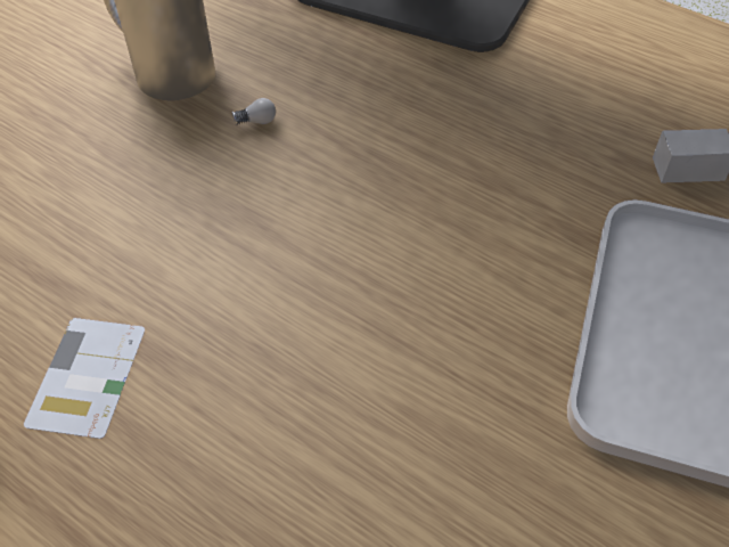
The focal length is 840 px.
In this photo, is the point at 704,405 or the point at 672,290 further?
the point at 672,290

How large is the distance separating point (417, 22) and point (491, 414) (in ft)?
1.333

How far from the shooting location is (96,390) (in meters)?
0.548

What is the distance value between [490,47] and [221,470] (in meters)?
0.457

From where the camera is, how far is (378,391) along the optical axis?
54.7 cm

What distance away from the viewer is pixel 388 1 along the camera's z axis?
799mm

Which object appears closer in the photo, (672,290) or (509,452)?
(509,452)

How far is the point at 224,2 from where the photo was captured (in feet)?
2.678

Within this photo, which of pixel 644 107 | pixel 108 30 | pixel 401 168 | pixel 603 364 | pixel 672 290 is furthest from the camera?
pixel 108 30

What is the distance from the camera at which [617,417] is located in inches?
20.91

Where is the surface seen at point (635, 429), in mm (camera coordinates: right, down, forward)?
(170, 98, 526)

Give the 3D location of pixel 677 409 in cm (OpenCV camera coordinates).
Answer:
(20.0, 8.7, 53.4)

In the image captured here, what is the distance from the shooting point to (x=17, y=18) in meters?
0.802

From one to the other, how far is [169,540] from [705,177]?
1.574 feet

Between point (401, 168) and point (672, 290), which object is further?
point (401, 168)

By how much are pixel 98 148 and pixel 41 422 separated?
0.830ft

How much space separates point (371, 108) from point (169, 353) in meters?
0.285

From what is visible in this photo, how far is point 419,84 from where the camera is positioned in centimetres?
73.8

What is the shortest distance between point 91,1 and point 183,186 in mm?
280

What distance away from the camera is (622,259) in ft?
2.005

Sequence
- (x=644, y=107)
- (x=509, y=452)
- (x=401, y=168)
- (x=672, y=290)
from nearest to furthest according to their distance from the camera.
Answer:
1. (x=509, y=452)
2. (x=672, y=290)
3. (x=401, y=168)
4. (x=644, y=107)

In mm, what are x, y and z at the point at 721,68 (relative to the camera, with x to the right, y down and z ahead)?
(321, -184, 750)

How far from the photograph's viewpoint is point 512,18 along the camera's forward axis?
78.1 centimetres
